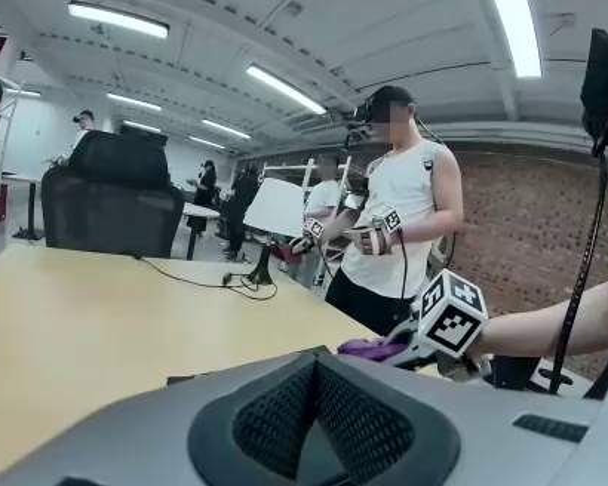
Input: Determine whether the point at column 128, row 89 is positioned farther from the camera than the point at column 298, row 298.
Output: Yes
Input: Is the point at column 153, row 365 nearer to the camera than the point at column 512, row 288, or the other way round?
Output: The point at column 153, row 365
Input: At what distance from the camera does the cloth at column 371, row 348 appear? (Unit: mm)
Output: 335 mm
